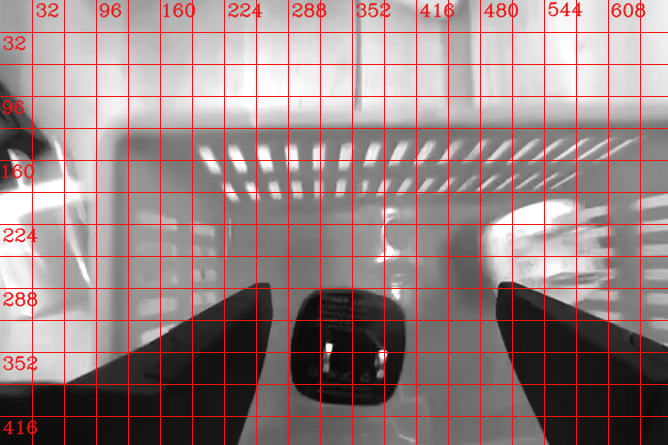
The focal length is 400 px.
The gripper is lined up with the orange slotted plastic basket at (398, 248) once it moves 0.006 m to the right and 0.000 m up.
